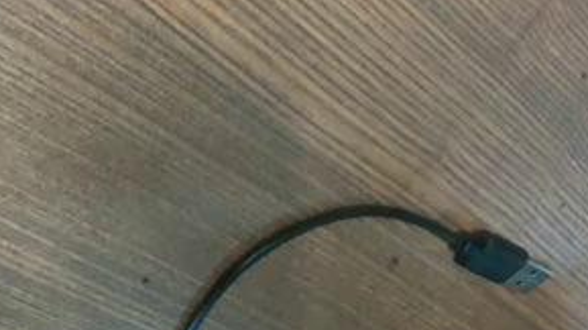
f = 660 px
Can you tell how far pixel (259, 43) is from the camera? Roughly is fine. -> roughly 0.18m
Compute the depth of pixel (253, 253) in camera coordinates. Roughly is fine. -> roughly 0.19m
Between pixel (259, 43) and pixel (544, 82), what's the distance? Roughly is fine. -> roughly 0.10m
